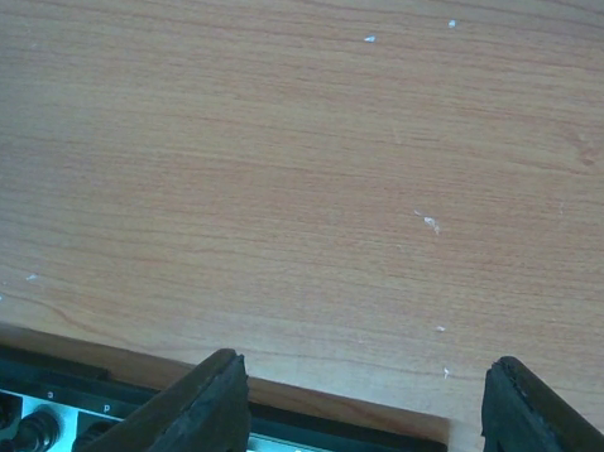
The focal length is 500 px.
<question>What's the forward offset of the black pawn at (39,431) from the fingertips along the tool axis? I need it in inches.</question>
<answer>3.5 inches</answer>
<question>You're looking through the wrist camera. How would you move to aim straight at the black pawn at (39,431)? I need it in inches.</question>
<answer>6.1 inches left, 4.9 inches down</answer>
